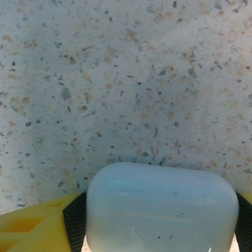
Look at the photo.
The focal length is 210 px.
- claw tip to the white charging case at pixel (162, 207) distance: 0.021 m
